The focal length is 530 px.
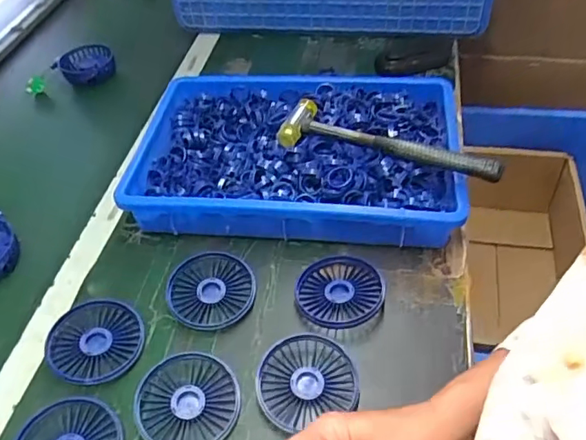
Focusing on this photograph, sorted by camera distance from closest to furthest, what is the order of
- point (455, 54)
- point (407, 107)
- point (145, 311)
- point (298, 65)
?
point (145, 311), point (407, 107), point (455, 54), point (298, 65)

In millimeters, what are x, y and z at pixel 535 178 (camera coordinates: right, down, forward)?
(475, -82, 1038)

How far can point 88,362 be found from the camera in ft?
1.61

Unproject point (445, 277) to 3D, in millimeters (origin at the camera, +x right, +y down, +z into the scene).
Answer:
(157, 59, 545)

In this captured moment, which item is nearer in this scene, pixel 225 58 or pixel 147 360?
pixel 147 360

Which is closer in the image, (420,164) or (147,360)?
(147,360)

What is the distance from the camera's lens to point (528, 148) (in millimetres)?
1001

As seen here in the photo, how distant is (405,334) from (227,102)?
0.38 meters

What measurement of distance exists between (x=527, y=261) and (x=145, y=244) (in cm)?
75.3

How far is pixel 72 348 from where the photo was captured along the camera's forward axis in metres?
0.49

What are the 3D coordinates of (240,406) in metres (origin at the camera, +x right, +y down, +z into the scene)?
(-0.046, 0.161, 0.459)

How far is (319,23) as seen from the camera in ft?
2.88

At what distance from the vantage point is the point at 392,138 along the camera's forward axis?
0.58 metres

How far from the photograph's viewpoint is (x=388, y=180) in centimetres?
55.9

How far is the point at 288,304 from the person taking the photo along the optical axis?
540mm

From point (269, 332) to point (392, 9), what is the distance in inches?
23.06

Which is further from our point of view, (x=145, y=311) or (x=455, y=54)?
(x=455, y=54)

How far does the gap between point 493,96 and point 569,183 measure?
8.82 inches

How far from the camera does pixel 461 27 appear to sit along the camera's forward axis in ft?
2.77

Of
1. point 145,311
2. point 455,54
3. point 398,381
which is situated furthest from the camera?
point 455,54

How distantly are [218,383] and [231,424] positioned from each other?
3.8cm

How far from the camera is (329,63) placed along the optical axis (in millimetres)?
899

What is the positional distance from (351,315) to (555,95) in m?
0.81
